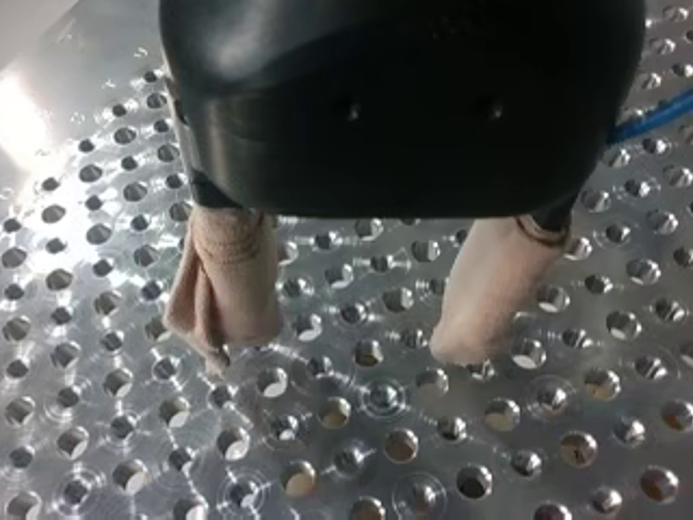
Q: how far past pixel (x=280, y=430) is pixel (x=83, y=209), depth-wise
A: About 4.9 centimeters.
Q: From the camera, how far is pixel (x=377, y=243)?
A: About 21.0 centimeters.
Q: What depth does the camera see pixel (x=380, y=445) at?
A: About 17.3 centimeters.
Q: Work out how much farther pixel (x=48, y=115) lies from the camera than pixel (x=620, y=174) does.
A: About 3.5 centimeters.
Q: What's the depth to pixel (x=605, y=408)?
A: About 17.5 centimeters.
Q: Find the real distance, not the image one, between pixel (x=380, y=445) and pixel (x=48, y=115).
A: About 18.0 centimeters.
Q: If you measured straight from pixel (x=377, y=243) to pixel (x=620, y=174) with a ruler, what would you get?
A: About 8.2 centimeters.
